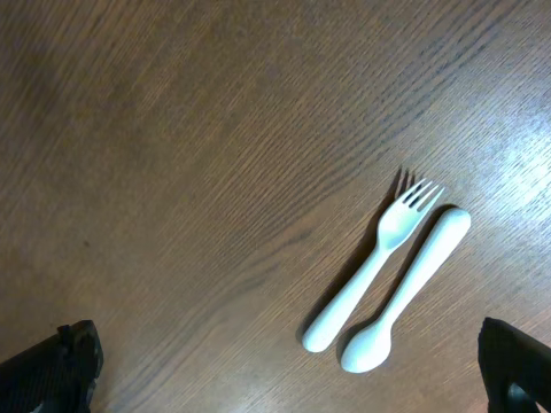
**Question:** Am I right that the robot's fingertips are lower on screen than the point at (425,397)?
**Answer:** No.

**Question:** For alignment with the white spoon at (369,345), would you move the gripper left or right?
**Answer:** I'd say right.

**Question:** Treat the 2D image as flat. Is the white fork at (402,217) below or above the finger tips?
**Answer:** The white fork at (402,217) appears above the finger tips in the 2D image.

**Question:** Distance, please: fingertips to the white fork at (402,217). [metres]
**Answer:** Around 0.182 m to the white fork at (402,217).

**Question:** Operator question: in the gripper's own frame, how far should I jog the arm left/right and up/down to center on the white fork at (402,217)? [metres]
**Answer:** Aligning the claw with the white fork at (402,217) in the gripper's frame takes 0.082 m right and 0.042 m down.

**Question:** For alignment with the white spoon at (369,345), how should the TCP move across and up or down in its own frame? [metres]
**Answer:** It's 0.069 m right and 0.150 m down in the gripper's frame.

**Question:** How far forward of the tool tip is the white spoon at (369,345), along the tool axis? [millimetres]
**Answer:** About 148 mm, forward only.

